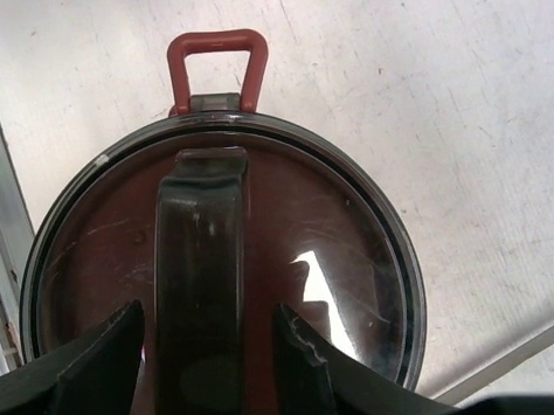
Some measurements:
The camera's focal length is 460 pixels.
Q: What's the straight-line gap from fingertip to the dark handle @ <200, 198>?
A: 0.040 m.
